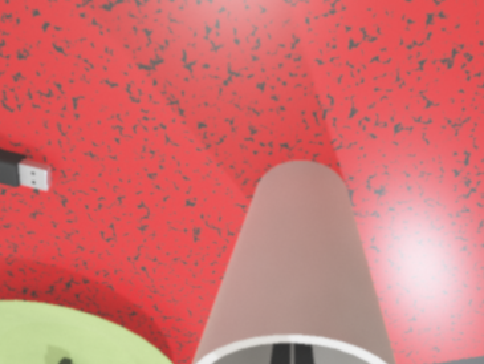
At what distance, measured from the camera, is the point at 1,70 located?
189mm

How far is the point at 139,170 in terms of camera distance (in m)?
0.21

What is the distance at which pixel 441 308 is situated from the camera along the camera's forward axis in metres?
0.24

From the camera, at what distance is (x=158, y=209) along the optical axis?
0.22 metres

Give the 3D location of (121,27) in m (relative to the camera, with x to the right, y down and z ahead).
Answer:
(-0.045, -0.059, 0.170)

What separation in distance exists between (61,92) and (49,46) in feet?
0.06

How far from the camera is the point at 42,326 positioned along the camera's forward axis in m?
0.29

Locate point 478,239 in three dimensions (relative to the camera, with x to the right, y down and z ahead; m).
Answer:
(0.122, 0.030, 0.204)

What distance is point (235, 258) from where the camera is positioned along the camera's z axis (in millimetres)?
153

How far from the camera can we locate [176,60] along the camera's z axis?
17.4cm

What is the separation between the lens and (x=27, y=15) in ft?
0.57

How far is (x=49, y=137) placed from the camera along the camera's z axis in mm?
205

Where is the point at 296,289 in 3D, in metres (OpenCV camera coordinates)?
(0.016, 0.031, 0.121)
